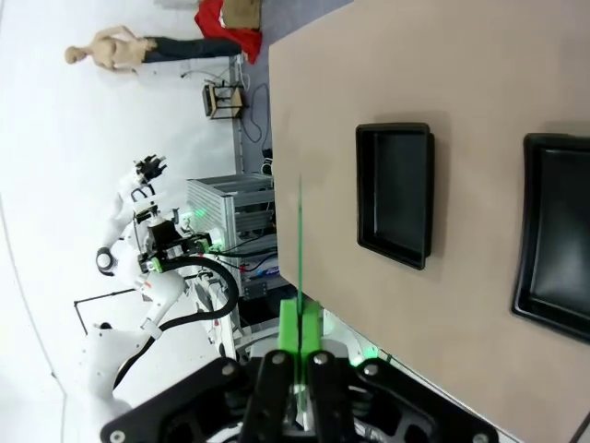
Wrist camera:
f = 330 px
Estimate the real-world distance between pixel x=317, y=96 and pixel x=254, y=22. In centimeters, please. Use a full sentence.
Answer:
The distance from pixel x=317, y=96 to pixel x=254, y=22 is 246.7 centimeters.
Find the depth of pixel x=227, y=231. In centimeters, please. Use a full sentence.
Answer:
Seen from the camera, pixel x=227, y=231 lies at a depth of 175.5 centimeters.
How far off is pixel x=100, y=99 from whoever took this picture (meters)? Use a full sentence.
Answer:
From the viewpoint of this photo, pixel x=100, y=99 is 2.575 meters away.
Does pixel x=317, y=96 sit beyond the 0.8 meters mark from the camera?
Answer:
no
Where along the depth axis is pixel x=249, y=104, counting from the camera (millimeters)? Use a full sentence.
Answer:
In camera coordinates, pixel x=249, y=104 has a depth of 2966 millimeters.
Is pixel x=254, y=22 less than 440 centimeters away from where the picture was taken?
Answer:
yes
